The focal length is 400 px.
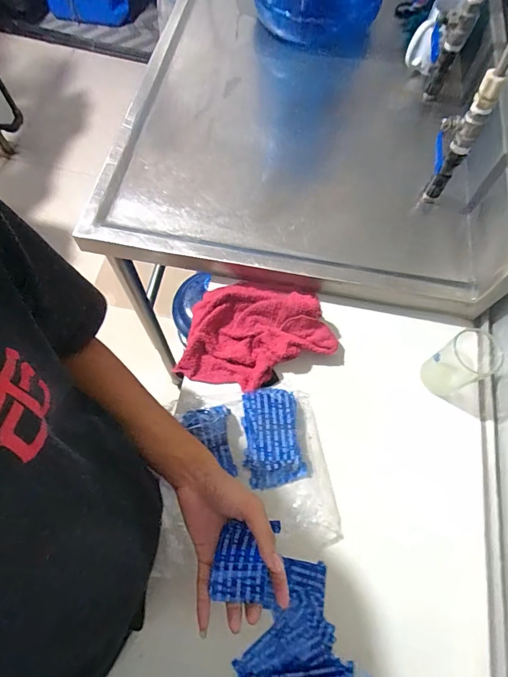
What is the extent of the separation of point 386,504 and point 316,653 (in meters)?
0.191

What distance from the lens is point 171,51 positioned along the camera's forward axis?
2.778 ft

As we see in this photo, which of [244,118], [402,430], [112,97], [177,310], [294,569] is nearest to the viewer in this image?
[294,569]

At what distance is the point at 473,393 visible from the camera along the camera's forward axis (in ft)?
1.896

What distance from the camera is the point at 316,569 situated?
1.564 ft

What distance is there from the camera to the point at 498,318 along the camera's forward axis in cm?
57.7

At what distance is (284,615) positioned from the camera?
45.5cm

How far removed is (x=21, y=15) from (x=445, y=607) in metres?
2.788

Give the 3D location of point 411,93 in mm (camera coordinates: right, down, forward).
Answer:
(297, -462, 753)

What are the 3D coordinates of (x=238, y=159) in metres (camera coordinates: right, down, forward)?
(-0.027, -0.307, 0.683)

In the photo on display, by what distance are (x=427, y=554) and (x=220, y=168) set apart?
64.7 cm

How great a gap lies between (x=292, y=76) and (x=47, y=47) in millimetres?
1692

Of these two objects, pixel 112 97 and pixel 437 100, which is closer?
pixel 437 100

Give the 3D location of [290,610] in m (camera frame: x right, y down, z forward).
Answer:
(0.042, 0.311, 0.456)

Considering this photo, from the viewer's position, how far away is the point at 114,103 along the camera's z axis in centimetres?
186.4

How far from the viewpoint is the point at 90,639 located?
0.369 metres

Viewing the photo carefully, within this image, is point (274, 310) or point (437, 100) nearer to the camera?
point (274, 310)

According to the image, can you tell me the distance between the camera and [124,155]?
26.31 inches

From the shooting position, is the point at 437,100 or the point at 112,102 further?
the point at 112,102

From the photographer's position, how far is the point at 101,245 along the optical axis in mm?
601

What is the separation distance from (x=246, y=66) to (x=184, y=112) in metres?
0.189

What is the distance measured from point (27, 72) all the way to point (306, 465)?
2.253 meters

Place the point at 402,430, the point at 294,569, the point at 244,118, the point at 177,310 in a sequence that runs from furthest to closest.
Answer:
the point at 177,310 → the point at 244,118 → the point at 402,430 → the point at 294,569
